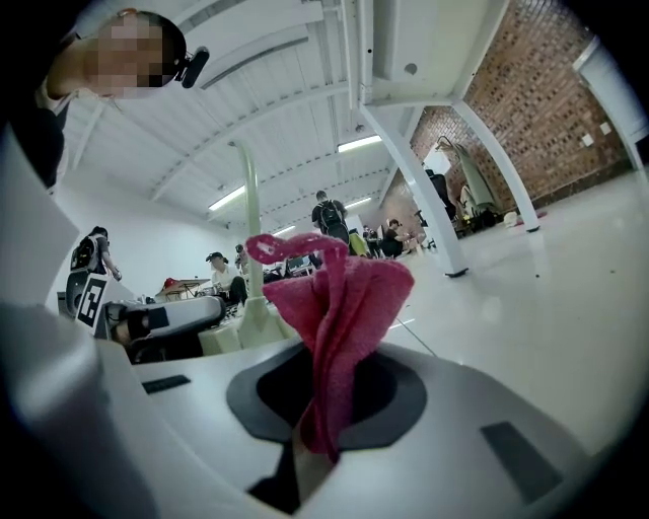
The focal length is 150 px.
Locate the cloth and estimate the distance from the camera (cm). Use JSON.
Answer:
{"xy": [341, 305], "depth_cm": 7.0}

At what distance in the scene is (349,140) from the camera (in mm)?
3047

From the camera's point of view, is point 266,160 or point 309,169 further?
point 309,169

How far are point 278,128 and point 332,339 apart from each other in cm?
341.7

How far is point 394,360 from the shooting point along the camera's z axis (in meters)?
0.070

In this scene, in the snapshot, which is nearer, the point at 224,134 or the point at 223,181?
the point at 224,134

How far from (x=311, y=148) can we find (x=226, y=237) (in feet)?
12.421

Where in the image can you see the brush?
(247, 305)

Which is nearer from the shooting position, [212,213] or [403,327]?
[403,327]

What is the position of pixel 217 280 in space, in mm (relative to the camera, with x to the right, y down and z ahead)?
(-1571, 288, 1893)

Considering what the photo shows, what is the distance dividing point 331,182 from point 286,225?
8.805 feet

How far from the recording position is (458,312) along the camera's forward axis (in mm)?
190

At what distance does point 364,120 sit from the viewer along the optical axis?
8.265 ft

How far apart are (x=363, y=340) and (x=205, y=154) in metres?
3.469

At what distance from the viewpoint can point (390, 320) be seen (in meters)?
0.071

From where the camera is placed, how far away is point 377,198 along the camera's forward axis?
588.8 centimetres

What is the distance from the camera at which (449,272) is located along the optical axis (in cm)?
37.1

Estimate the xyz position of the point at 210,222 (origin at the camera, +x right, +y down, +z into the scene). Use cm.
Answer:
(-358.1, -115.0, 392.4)

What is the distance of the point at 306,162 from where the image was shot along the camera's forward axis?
343.3 cm
